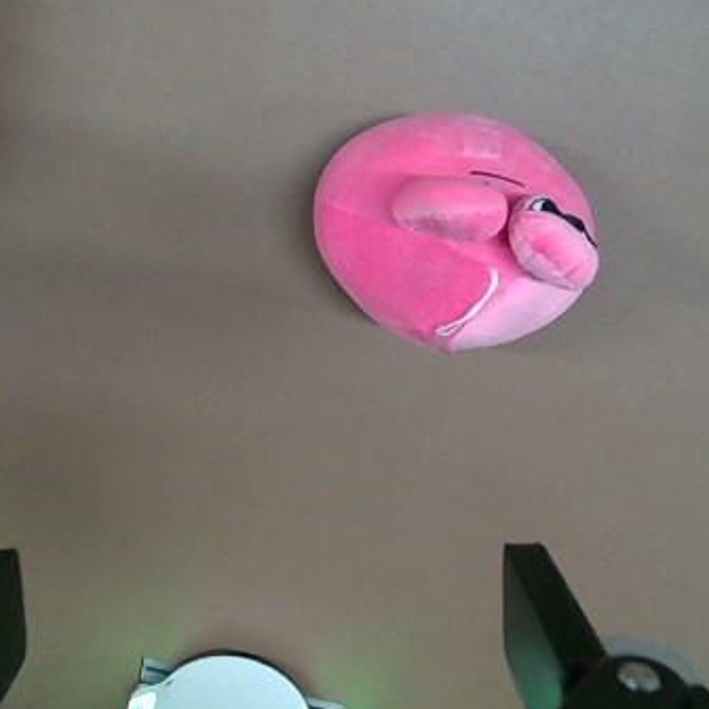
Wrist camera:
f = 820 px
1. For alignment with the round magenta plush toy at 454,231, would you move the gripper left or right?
right
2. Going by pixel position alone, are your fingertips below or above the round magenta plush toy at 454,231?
below
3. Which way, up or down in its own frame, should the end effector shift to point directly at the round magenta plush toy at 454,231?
up
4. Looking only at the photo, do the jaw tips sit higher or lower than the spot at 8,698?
higher
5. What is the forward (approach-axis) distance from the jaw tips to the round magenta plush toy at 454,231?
~27.6 cm
